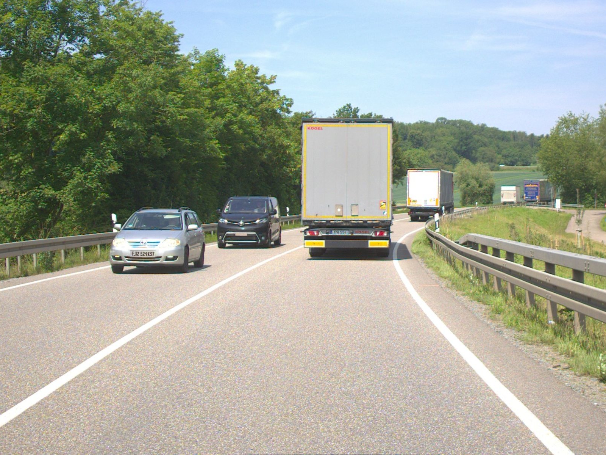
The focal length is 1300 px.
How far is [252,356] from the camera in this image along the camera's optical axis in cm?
1331

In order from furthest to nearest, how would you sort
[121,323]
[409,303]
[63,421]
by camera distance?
[409,303], [121,323], [63,421]

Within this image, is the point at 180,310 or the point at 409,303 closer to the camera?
the point at 180,310

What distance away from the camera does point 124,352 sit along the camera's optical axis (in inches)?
541

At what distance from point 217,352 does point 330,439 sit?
5.34 metres

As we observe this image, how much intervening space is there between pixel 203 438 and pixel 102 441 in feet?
2.17

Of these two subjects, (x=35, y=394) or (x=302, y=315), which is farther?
(x=302, y=315)

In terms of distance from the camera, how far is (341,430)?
8.96 metres

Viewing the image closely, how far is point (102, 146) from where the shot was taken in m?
53.4

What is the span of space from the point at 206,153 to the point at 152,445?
184ft

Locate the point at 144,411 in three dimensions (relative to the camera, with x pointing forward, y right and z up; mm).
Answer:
(9787, -1195, -1375)

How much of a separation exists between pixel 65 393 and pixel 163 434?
2034mm

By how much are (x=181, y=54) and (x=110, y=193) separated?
11.8 m

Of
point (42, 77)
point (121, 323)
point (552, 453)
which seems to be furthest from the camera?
point (42, 77)

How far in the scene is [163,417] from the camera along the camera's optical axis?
9.46 m

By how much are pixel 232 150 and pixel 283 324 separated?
54728 millimetres

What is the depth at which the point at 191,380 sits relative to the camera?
11.5 meters

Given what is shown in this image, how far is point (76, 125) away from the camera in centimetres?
5195

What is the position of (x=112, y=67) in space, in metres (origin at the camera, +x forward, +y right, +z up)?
(53.67, -7.86, 6.55)

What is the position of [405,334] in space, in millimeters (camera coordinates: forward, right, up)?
(15782, 1241, -1290)

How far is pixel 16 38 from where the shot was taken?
53466 mm

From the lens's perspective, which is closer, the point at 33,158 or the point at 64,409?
the point at 64,409

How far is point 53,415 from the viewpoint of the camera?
9.56 metres
